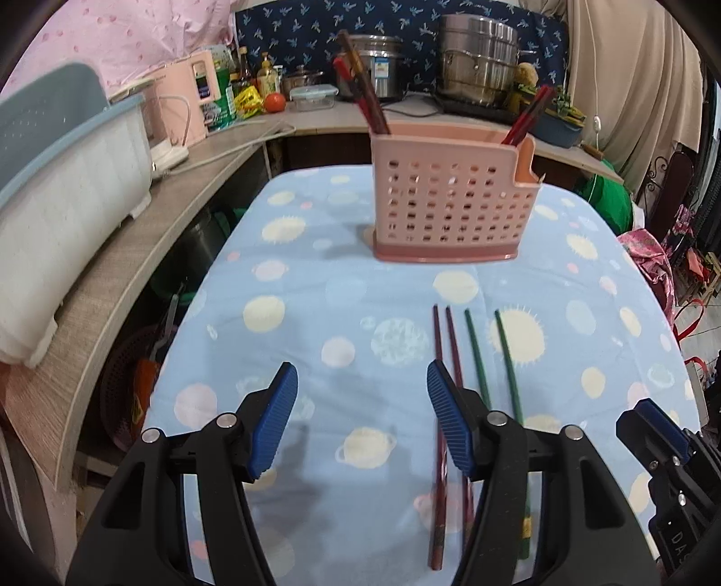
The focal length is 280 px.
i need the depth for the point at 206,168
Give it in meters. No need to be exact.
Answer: I'd estimate 0.39 meters.
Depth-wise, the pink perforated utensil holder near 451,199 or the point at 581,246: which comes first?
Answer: Pretty sure it's the pink perforated utensil holder near 451,199.
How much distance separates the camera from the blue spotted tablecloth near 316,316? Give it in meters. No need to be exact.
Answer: Its depth is about 0.26 meters.
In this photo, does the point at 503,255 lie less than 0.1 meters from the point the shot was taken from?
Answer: No
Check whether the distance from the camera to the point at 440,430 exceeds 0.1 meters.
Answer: Yes
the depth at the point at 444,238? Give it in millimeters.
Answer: I'd estimate 290 millimeters.
